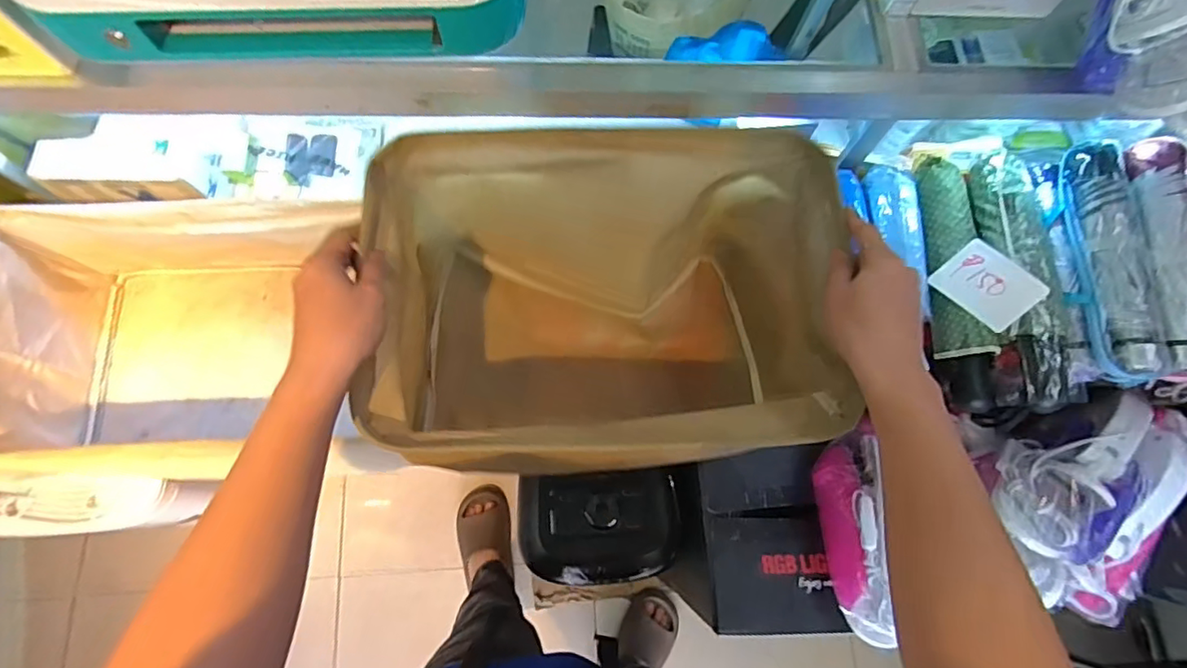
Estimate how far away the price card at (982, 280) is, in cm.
57.8
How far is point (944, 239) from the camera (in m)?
0.58
